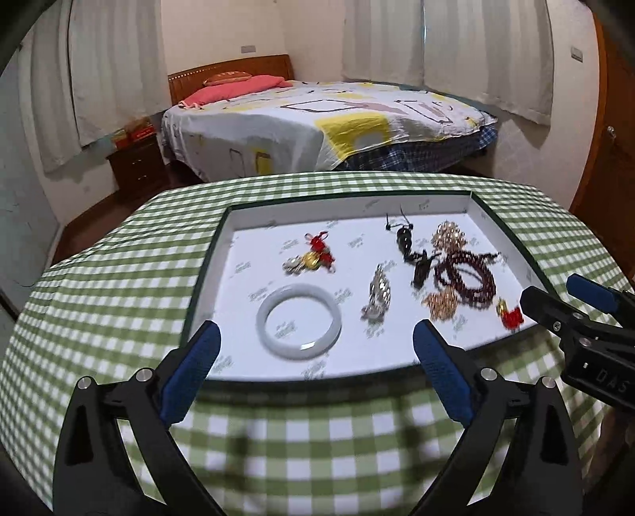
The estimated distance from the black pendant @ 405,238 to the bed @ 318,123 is 329 millimeters.
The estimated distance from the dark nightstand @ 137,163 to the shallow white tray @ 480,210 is 2127 millimeters.
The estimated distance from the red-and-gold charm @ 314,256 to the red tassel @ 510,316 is 202 millimeters.
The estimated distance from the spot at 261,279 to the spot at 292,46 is 2891 millimeters.
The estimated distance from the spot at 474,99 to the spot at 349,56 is 1114 millimeters.
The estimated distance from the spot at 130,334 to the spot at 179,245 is 137 millimeters.
